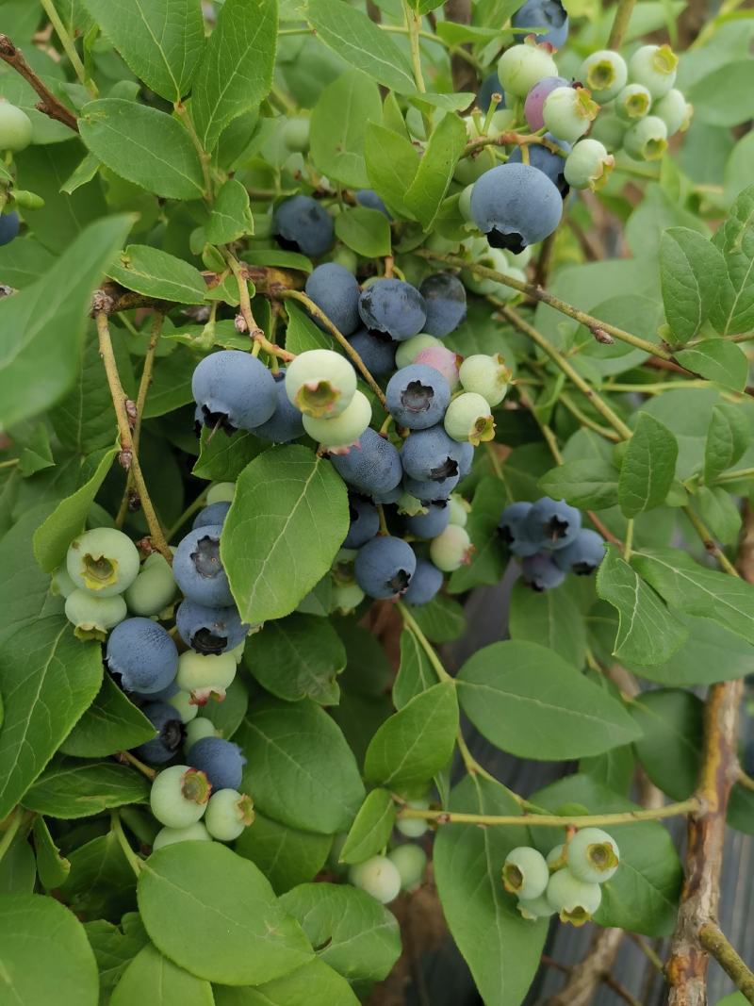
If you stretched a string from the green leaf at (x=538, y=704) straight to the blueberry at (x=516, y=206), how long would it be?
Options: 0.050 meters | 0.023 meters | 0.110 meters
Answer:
0.110 meters
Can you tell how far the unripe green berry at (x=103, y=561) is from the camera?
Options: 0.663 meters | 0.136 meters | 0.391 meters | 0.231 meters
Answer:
0.231 meters
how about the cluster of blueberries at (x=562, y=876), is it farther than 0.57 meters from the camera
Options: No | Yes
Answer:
No
